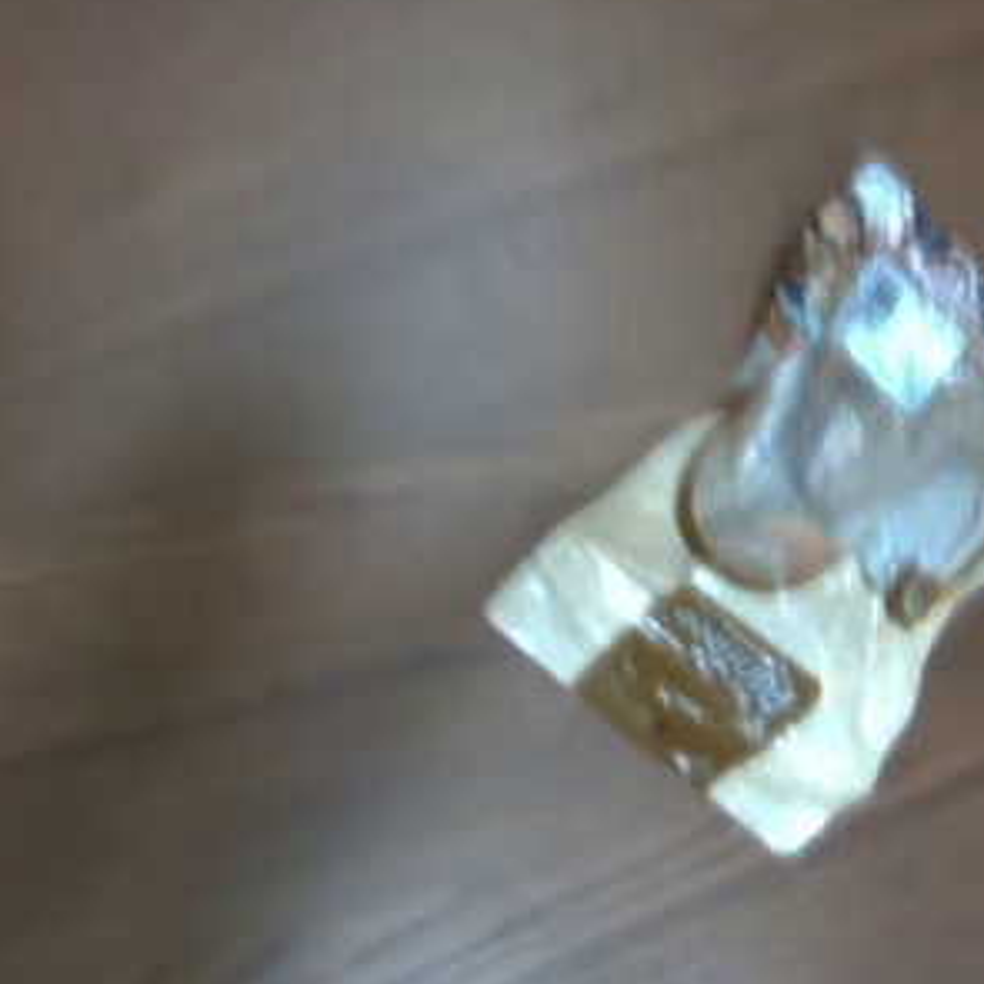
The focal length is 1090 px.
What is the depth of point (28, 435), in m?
0.386
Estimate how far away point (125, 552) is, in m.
0.391
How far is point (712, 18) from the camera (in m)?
0.422
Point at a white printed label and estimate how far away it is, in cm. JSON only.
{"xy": [898, 341], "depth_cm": 40.2}
